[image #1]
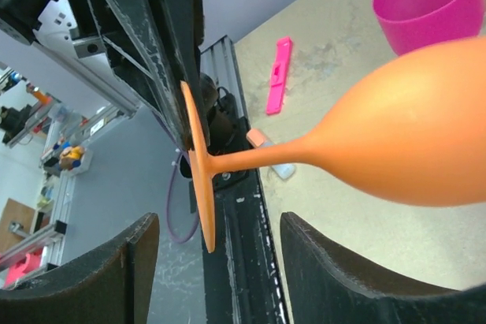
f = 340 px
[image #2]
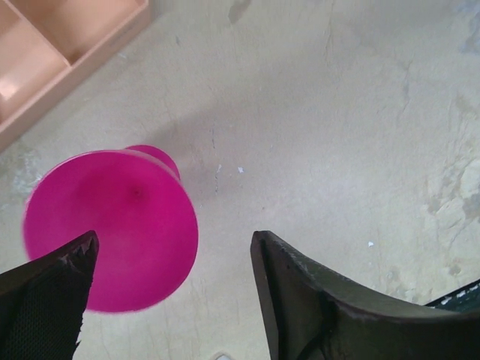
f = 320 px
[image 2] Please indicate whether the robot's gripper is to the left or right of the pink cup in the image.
right
